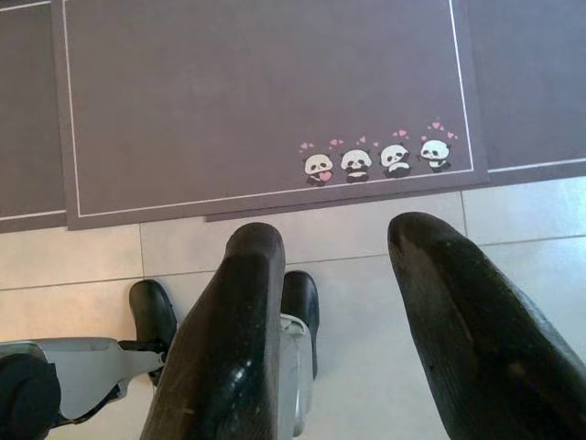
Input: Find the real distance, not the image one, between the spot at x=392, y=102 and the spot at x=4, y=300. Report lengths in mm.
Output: ~801mm
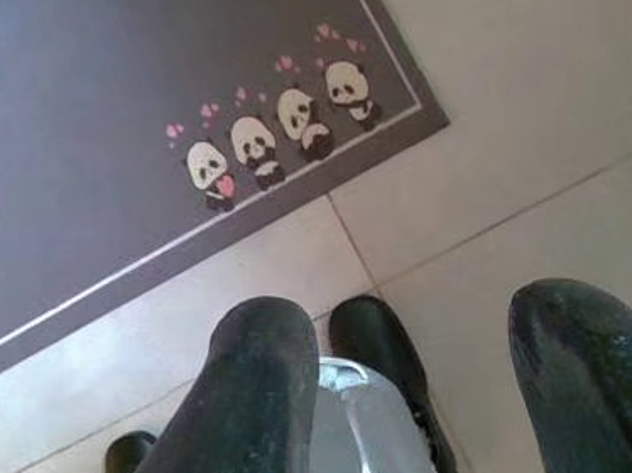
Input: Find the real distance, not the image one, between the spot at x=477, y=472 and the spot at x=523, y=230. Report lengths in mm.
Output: ~225mm
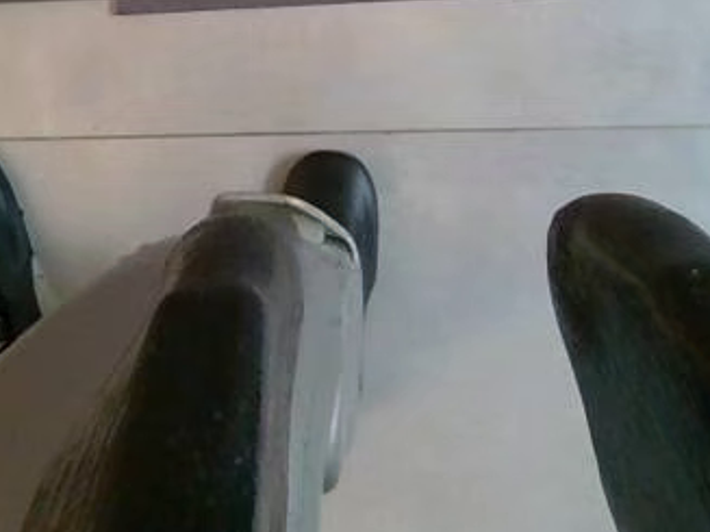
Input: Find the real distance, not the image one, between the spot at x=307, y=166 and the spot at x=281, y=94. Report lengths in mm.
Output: ~56mm
